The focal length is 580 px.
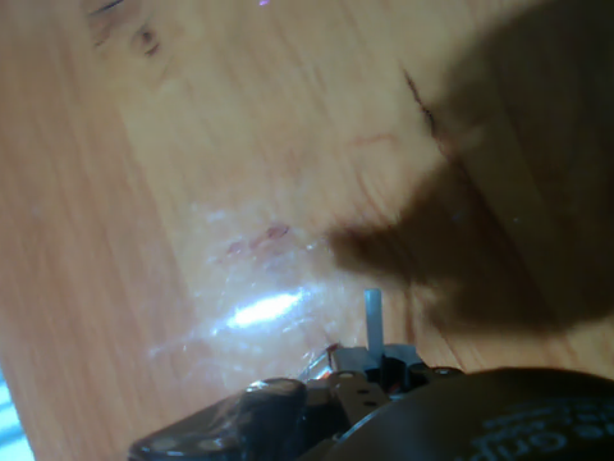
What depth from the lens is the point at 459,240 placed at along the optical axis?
0.44 m

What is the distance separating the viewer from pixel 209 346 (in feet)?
1.47

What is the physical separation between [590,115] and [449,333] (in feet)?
0.62

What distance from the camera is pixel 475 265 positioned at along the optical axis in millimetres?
440

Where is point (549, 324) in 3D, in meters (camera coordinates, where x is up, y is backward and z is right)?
(-0.069, -0.438, 0.178)

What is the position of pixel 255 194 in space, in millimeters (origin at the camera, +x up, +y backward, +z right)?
(28, -447, -40)

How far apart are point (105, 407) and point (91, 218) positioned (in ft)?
0.49

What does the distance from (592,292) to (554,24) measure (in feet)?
0.65

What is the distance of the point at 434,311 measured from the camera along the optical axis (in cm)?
44.1

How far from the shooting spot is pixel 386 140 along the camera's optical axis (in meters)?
0.44

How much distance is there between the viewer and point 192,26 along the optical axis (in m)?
0.45

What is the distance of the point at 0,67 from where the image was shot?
17.96 inches

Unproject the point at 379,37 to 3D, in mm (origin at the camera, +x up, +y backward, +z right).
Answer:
(146, -444, 54)

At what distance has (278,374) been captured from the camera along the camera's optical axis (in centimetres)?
44.4

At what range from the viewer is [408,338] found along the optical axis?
1.448 feet

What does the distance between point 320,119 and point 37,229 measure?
241mm

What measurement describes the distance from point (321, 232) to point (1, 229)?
0.841 ft

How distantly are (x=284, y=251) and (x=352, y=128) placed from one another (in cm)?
10.7
